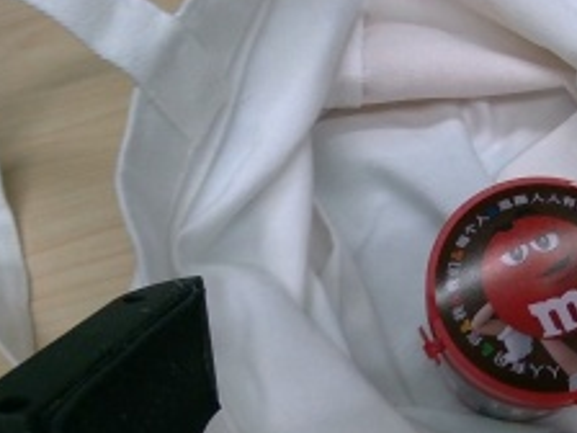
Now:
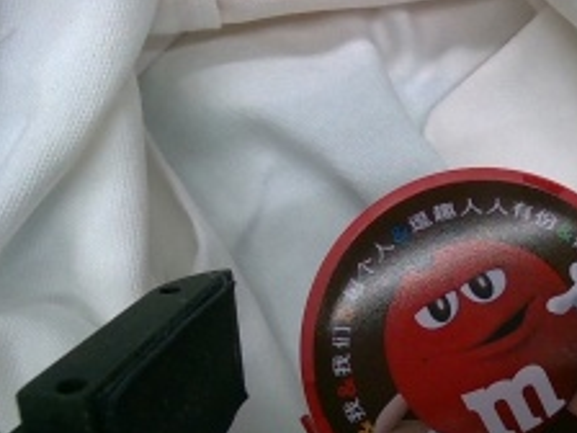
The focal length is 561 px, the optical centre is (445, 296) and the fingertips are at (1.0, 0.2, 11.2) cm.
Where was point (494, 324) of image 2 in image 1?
[550, 264]
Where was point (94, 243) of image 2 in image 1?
[277, 228]
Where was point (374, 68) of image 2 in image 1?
[463, 138]
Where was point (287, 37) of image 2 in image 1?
[402, 116]
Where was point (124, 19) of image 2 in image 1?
[314, 92]
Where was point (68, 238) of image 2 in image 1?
[260, 224]
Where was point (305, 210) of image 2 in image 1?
[405, 233]
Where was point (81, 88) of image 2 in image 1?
[286, 130]
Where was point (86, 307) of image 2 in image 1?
[267, 269]
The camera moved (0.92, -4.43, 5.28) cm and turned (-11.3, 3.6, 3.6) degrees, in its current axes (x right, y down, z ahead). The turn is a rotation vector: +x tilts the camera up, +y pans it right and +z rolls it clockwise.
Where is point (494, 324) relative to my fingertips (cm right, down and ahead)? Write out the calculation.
In image 1: (550, 264)
Lens distortion: small
Without the rotation = (550, 264) rotated by (11.3, -3.6, -3.6) degrees = (511, 145)
Parallax in y = 145 - 324 = -179 px
Pixels from centre = 145 - 296 = -151 px
Depth = (focal length * move down - pixels from centre * move ahead) / parallax = (561 * (-4.43) - (-151) * 5.28) / (-179) = (-2485.23 - (-797.28)) / (-179) = -1687.95 / (-179) = 9.4 cm
Right of the camera = (x - centre x) * depth / focal length = (494 - 445) * 9.4 / 561 = 0.8 cm
Down from the camera = (y - centre y) * depth / focal length = (324 - 296) * 9.4 / 561 = 0.5 cm
From the fingertips = (right, down, depth) - fingertips = (0.8, 0.5, 9.4) - (1.0, 0.2, 11.2) = (-0.2, 0.3, -1.8) cm
Would the fingertips close on that exact spot? yes
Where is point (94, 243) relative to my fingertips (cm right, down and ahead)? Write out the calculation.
In image 1: (277, 228)
Lens distortion: small
Without the rotation = (277, 228) rotated by (11.3, -3.6, -3.6) degrees = (222, 121)
Parallax in x = 222 - 94 = 128 px
Pixels from centre = 222 - 445 = -223 px
Depth = (focal length * move right - pixels from centre * move ahead) / parallax = (561 * 0.92 - (-223) * 5.28) / 128 = (516.12 - (-1177.44)) / 128 = 1693.56 / 128 = 13.2 cm
Right of the camera = (x - centre x) * depth / focal length = (94 - 445) * 13.2 / 561 = -8.3 cm
Down from the camera = (y - centre y) * depth / focal length = (243 - 296) * 13.2 / 561 = -1.2 cm
From the fingertips = (right, down, depth) - fingertips = (-8.3, -1.2, 13.2) - (1.0, 0.2, 11.2) = (-9.3, -1.4, 2.0) cm
Would the fingertips close on that exact spot? no
